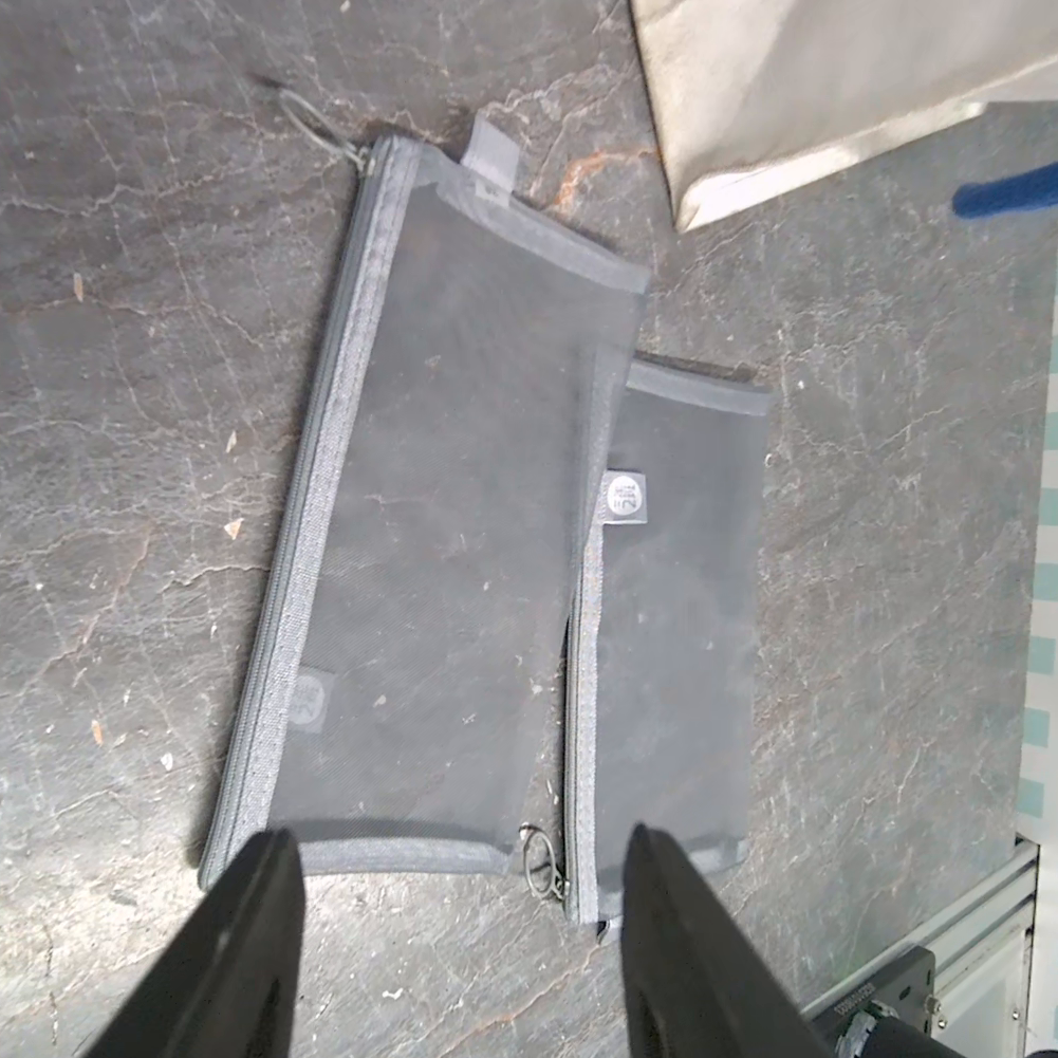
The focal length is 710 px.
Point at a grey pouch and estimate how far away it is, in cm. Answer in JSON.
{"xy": [486, 310], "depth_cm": 25.6}
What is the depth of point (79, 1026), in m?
0.20
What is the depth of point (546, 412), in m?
0.28
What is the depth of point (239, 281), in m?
0.21
